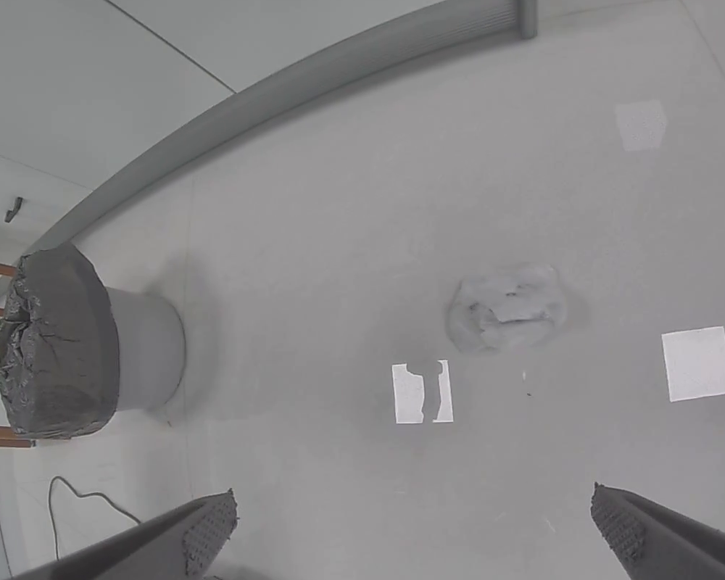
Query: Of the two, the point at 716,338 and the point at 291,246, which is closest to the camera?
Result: point at 716,338
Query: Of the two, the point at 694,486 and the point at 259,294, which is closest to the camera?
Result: point at 694,486
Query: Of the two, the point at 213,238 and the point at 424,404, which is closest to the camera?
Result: point at 424,404
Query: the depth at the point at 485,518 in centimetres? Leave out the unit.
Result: 32.1
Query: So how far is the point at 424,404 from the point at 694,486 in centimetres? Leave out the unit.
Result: 28.0
